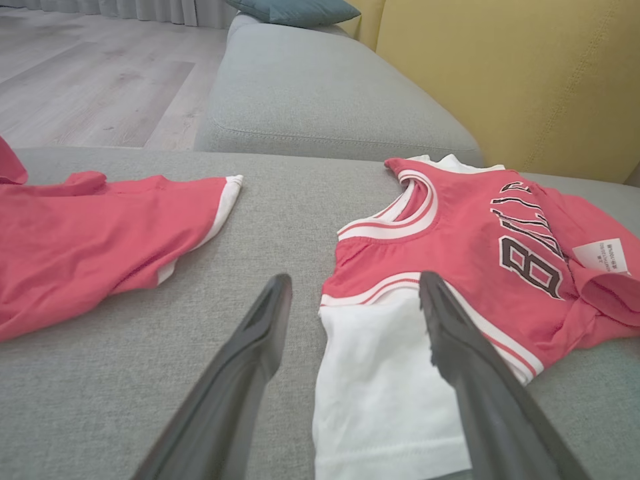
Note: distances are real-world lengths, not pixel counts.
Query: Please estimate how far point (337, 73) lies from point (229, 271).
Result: 71.3 cm
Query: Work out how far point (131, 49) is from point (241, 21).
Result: 108.2 cm
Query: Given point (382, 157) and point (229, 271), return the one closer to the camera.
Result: Point (229, 271)
